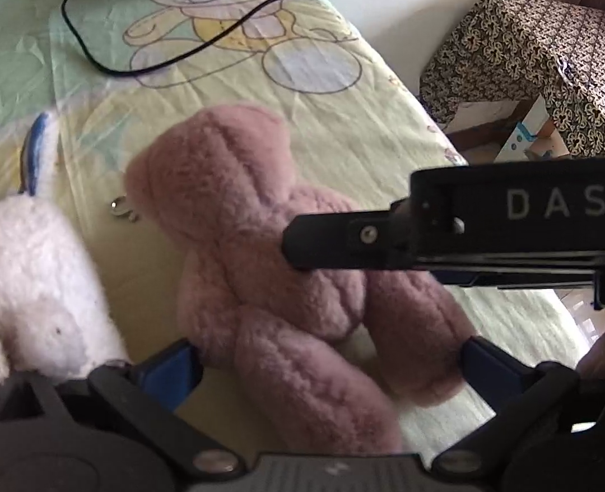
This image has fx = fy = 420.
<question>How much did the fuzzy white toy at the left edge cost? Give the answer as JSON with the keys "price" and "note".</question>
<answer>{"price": null, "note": "The photo doesn't show what the toy cost, so I can't tell."}</answer>
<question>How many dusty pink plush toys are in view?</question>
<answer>There is one dusty pink plush toy in view.</answer>
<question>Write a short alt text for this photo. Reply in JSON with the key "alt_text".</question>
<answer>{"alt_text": "A dusty pink plush toy and part of a white one lie on a cartoon-print sheet, seen past a black gripper."}</answer>
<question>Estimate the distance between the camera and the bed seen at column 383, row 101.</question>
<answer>9.9 inches</answer>
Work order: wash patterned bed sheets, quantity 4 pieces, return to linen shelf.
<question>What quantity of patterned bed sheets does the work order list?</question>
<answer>The work order lists 4 pieces.</answer>
